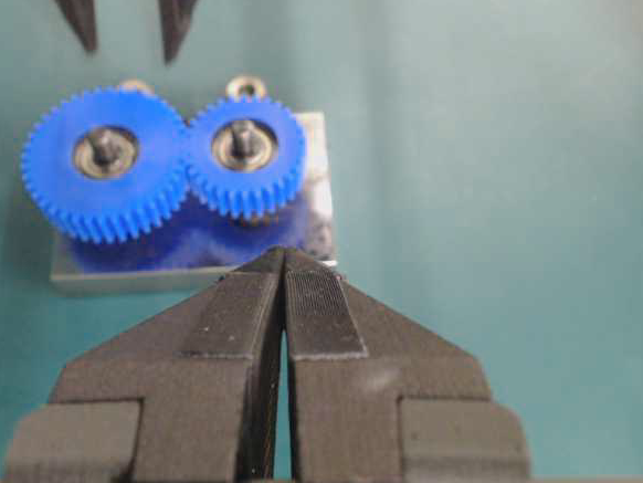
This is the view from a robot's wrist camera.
deeper object, the spot at pixel <138, 16> vs the spot at pixel <120, 258> = The spot at pixel <138, 16>.
proximity winner the spot at pixel <376, 211> vs the spot at pixel <580, 473> = The spot at pixel <580, 473>.
depth reading for the spot at pixel <636, 270> = 15.9 in.
the spot at pixel <580, 473> → the spot at pixel <376, 211> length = 7.0 in.
